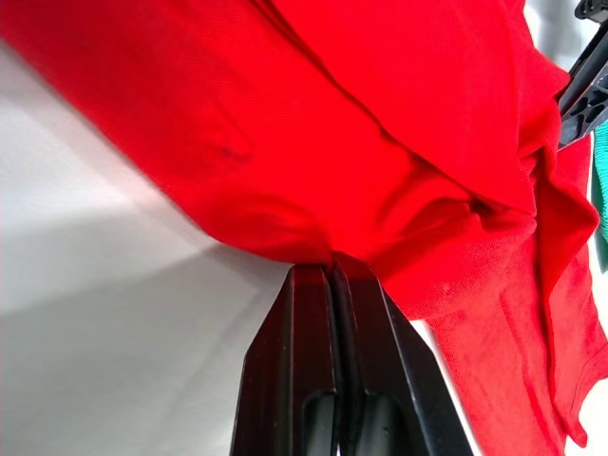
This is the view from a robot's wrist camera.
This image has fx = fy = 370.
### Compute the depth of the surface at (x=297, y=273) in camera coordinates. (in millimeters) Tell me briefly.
Looks like 76 mm.

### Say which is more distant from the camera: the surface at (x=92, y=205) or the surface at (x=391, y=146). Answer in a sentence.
I'd go with the surface at (x=391, y=146).

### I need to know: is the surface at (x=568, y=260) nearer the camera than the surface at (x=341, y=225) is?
No.

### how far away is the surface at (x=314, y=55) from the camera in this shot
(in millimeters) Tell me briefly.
93 mm from the camera.

